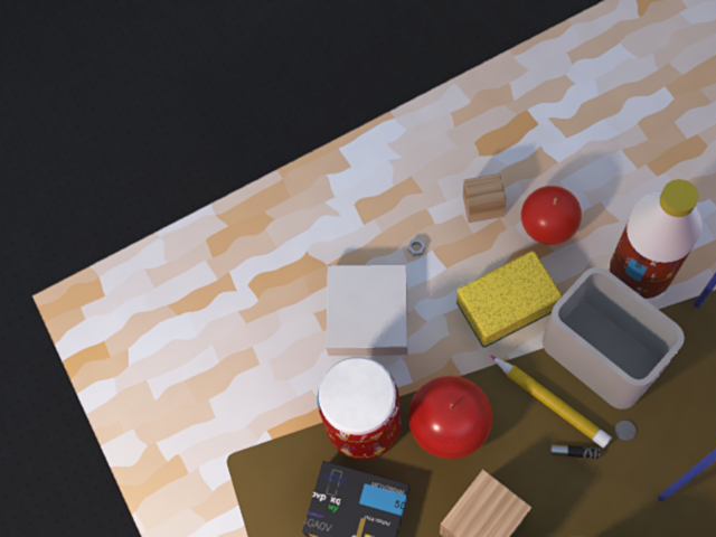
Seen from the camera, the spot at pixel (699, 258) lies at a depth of one hundred eleven centimetres.
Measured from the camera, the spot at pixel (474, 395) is one hundred centimetres away.
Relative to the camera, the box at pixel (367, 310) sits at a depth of one hundred eight centimetres.
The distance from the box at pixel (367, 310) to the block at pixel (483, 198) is seventeen centimetres.
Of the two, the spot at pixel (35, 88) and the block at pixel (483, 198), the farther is the spot at pixel (35, 88).
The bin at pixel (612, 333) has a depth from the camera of one hundred eight centimetres.
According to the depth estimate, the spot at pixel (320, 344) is one hundred ten centimetres from the camera.
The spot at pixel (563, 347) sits one hundred three centimetres from the camera.
